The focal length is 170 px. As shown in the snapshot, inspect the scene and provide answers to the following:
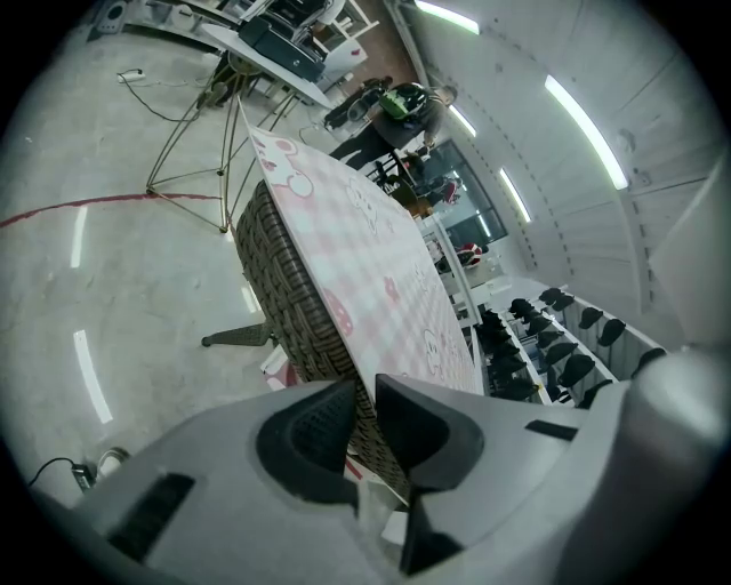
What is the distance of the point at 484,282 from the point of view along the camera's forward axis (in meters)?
4.158

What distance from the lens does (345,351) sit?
0.108 m

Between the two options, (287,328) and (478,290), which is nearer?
(287,328)

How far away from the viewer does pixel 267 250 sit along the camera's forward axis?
0.299 feet

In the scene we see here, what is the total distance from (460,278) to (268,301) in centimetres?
125.5

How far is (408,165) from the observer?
6.868 ft

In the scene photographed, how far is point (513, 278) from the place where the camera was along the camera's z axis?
3.905m

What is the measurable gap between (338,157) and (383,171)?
0.898 metres

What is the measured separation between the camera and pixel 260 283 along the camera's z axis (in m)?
0.100

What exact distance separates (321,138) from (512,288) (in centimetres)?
555.1

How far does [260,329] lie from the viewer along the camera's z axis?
282 mm

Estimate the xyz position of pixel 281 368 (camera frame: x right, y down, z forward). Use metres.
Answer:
(-0.139, 0.129, 0.258)

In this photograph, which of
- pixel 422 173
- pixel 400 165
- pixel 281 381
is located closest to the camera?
pixel 281 381

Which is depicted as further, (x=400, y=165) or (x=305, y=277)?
(x=400, y=165)

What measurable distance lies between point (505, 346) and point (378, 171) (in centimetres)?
273.1

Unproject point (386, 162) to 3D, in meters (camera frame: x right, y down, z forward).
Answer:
(0.329, -1.932, 2.225)

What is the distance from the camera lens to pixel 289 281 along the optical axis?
0.099m

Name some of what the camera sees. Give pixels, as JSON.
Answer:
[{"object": "tablecloth", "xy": [377, 253]}]
